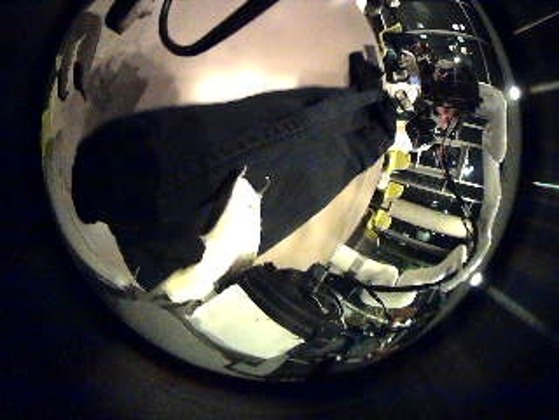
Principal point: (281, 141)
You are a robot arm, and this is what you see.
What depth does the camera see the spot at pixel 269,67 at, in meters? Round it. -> 0.13 meters.
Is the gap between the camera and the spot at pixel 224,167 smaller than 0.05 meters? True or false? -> False.
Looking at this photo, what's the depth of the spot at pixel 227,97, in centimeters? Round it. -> 11 centimeters.
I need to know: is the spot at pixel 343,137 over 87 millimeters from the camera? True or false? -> True.
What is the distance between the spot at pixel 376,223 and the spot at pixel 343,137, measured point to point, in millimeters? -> 3826 millimeters.
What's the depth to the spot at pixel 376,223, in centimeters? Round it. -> 250 centimeters.
